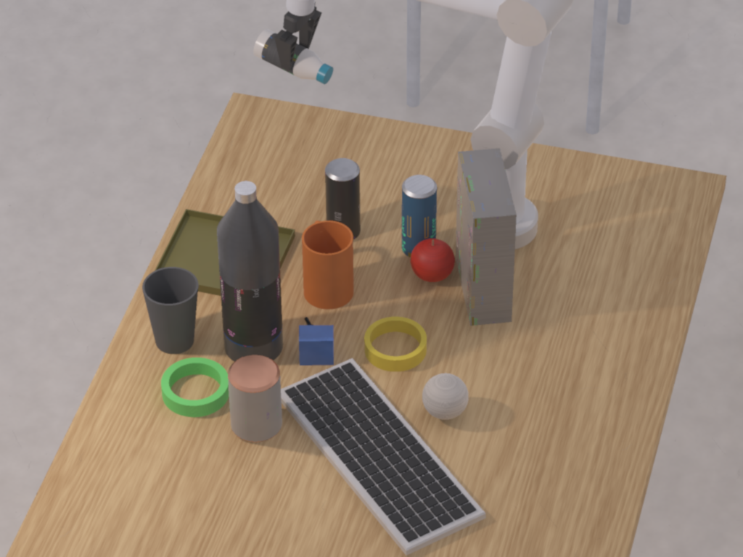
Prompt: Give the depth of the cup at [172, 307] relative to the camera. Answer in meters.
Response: 3.74 m

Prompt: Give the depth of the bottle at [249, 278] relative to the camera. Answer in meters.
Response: 3.67 m

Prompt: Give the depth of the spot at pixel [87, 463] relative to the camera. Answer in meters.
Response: 3.66 m

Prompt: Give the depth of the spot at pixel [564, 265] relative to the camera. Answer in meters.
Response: 3.95 m

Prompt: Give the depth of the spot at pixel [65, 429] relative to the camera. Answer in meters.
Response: 4.70 m

